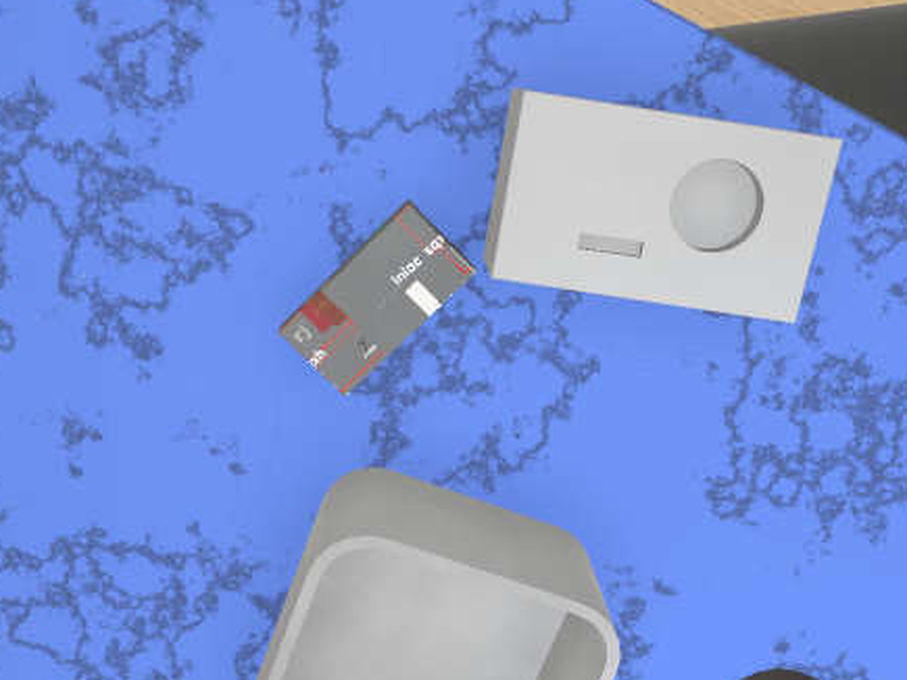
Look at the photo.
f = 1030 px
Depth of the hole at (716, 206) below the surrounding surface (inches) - 0.3 in
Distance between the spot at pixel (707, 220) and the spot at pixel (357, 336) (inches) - 5.8 in
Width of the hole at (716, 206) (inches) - 1.4 in
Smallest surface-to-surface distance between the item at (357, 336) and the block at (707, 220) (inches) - 0.2 in
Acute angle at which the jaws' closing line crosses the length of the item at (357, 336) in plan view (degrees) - 44°
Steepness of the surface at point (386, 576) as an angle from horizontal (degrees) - 0°
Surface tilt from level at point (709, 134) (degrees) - 0°
